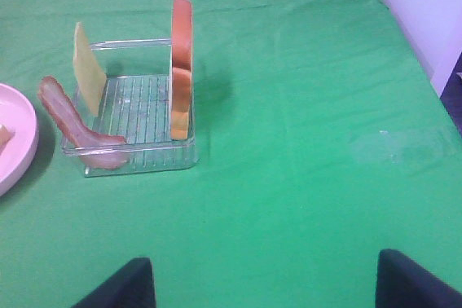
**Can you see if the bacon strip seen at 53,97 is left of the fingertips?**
Yes.

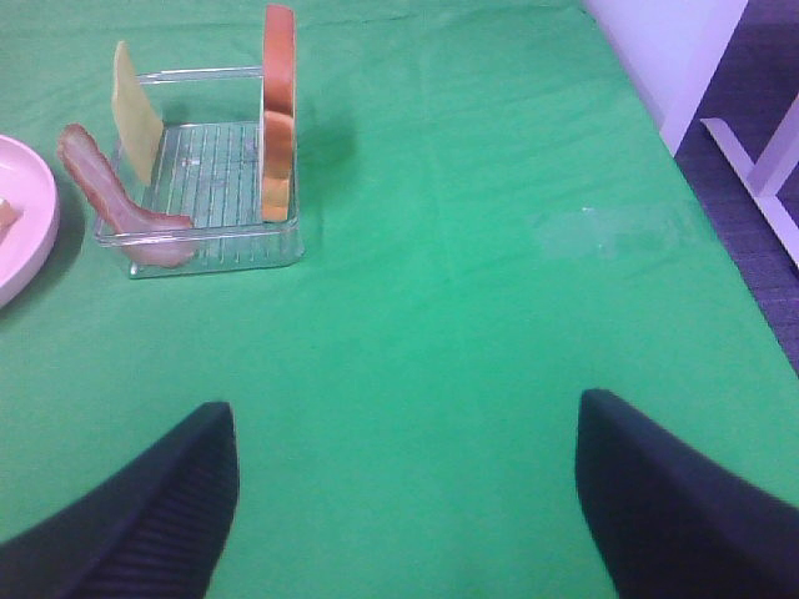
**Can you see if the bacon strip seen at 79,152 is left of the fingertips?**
Yes.

